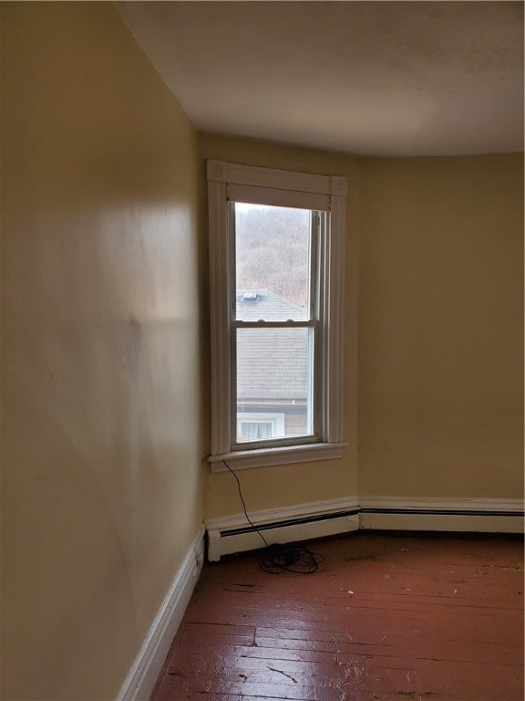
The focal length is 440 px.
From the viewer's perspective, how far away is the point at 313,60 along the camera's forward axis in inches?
62.3

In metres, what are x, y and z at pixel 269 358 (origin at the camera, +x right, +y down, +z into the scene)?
(0.04, 0.05, 2.61)

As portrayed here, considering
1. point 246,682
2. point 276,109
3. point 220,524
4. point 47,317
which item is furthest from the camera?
point 220,524

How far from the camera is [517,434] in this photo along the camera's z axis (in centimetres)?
279

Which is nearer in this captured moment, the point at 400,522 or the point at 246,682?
the point at 246,682

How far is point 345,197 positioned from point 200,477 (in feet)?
5.97

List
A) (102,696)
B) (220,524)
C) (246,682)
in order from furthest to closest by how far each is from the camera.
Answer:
(220,524)
(246,682)
(102,696)

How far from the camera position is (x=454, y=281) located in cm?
275

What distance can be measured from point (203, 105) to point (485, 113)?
1.31 metres

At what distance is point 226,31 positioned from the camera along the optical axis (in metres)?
1.41

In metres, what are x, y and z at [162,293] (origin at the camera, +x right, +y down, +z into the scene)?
(-0.40, -0.23, 1.76)

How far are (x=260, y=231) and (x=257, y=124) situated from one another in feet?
1.79

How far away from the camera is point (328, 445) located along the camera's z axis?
107 inches

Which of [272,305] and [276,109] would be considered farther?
[272,305]

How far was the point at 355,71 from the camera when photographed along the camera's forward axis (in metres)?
1.67

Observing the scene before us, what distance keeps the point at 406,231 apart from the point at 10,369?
2.45m

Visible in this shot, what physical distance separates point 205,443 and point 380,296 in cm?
139

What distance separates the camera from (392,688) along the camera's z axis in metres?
1.64

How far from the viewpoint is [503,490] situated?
9.23 feet

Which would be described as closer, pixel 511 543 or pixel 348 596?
pixel 348 596

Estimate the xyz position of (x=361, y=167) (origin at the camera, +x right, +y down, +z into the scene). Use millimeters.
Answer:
(602, -1113, 2701)

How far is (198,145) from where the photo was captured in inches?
90.6

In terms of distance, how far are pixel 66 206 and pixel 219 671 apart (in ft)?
5.71
